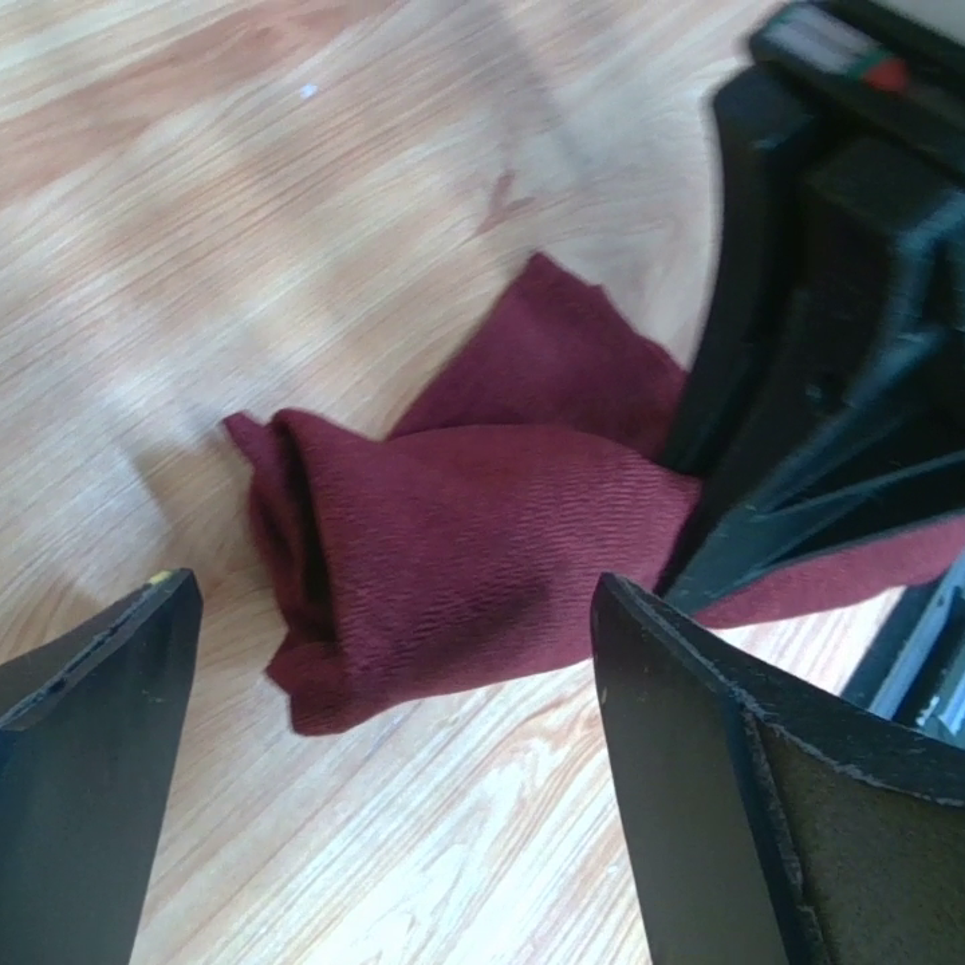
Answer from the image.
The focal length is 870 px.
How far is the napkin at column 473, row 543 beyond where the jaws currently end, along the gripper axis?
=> 0.023 m
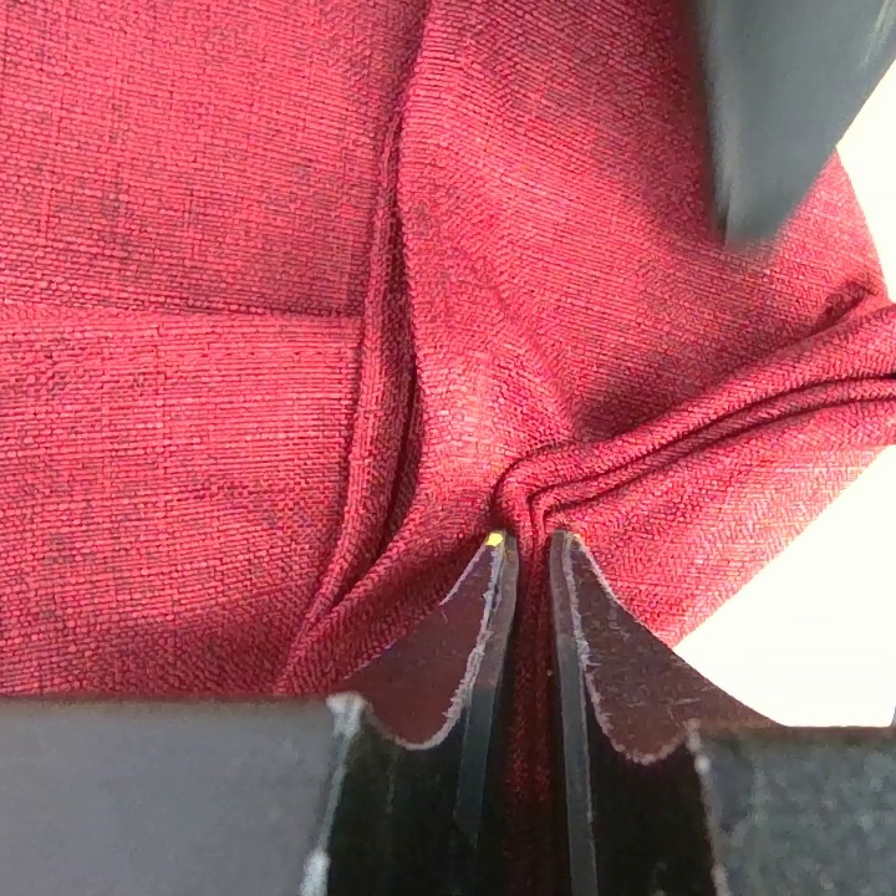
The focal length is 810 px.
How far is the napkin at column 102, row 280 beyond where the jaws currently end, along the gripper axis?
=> 0.019 m
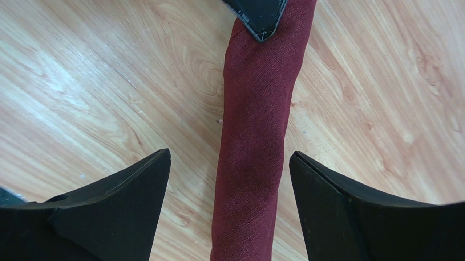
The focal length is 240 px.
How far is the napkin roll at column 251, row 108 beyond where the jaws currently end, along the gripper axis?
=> 0.033 m
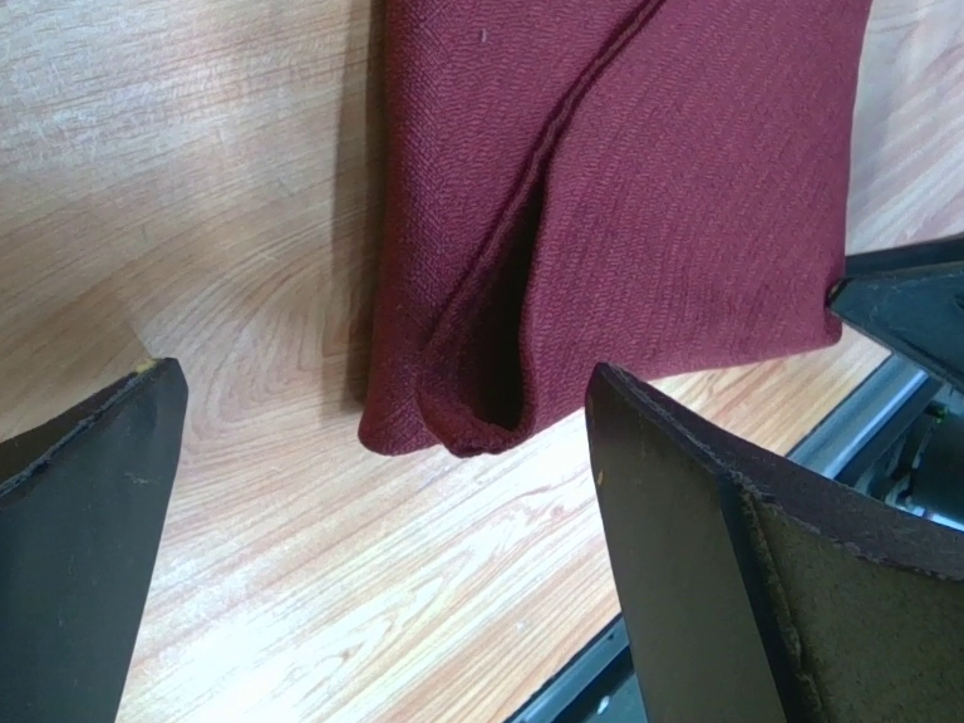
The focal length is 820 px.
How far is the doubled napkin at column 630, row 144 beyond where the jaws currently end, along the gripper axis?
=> 0.091 m
